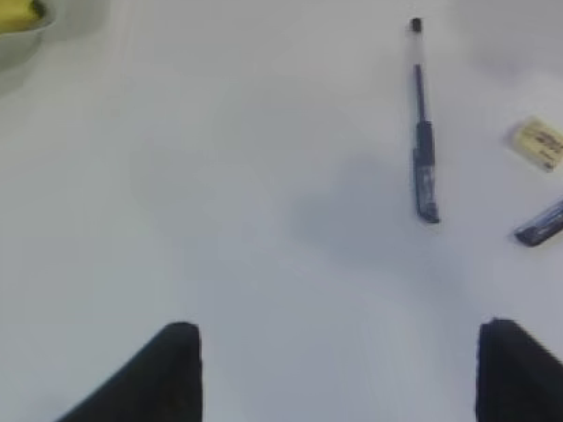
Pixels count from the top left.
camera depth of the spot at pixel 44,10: 42.7 cm
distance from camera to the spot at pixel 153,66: 44.8 cm
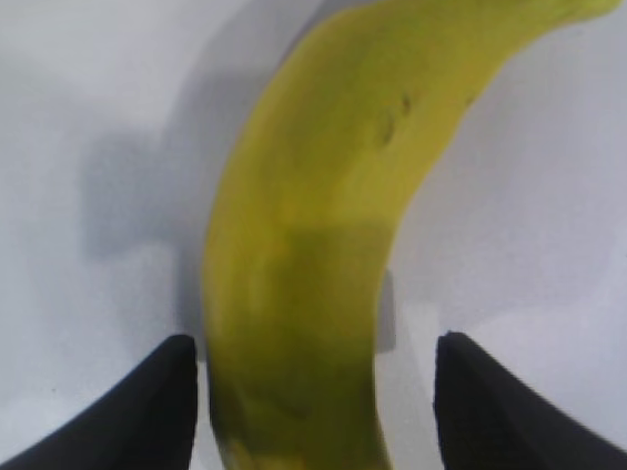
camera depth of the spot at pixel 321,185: 9.2 cm
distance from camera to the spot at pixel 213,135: 12.3 cm
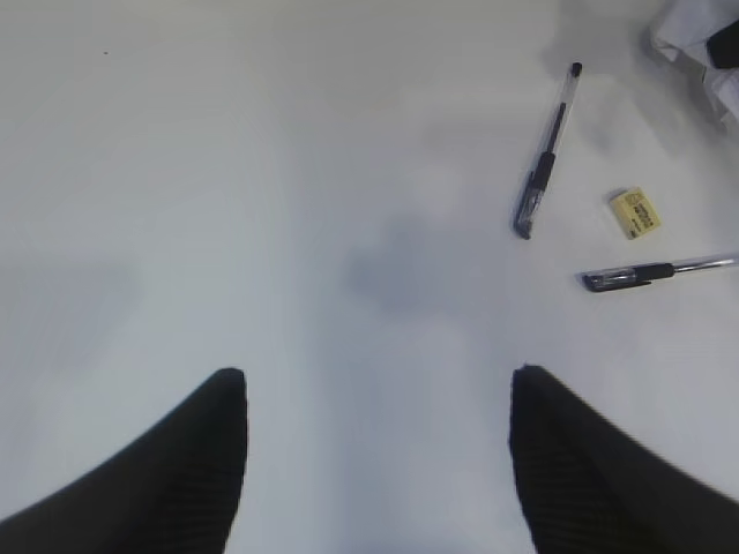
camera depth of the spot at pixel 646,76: 45.0 cm
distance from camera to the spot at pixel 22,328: 32.1 cm
